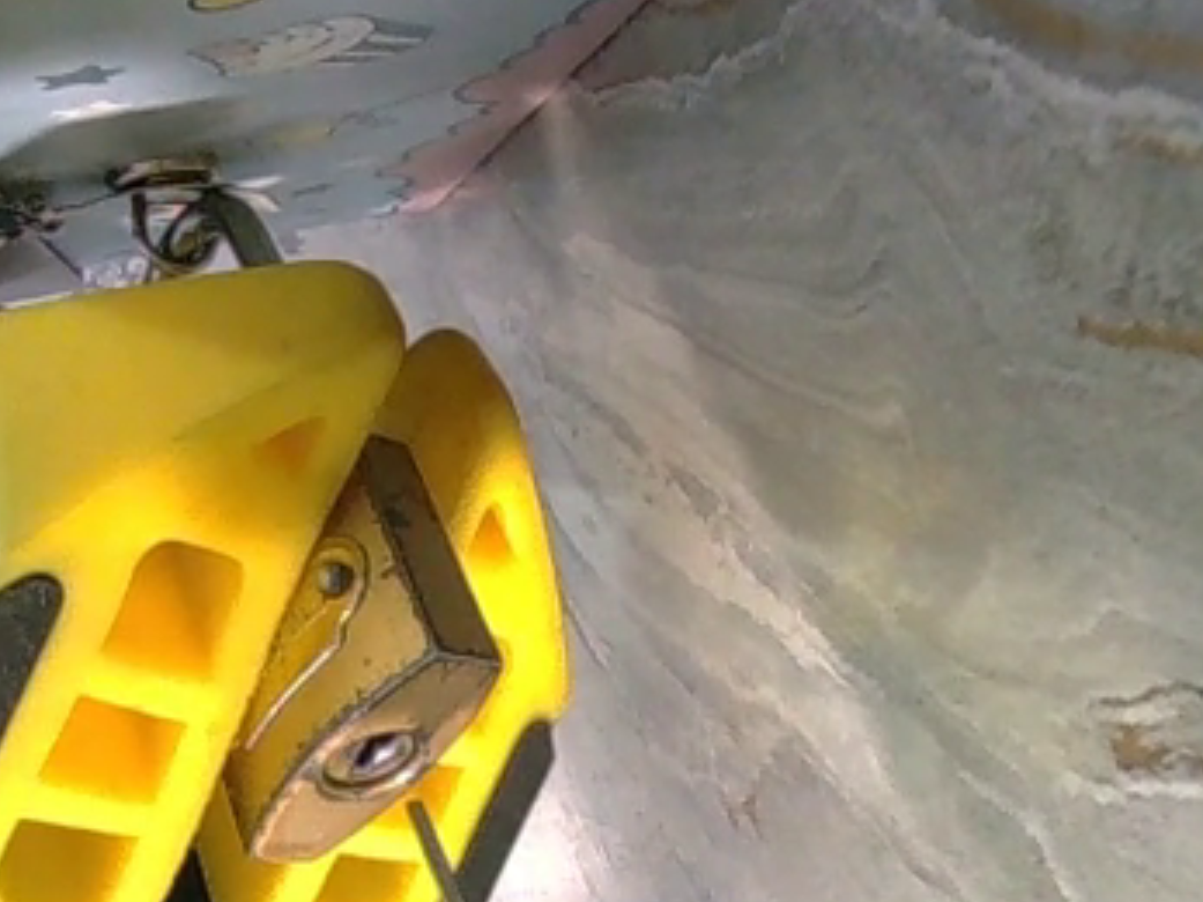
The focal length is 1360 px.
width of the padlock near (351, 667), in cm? Close to 1.8 centimetres.
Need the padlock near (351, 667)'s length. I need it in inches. Estimated 1.2 inches.
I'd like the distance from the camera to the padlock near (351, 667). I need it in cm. It's about 10.6 centimetres away.
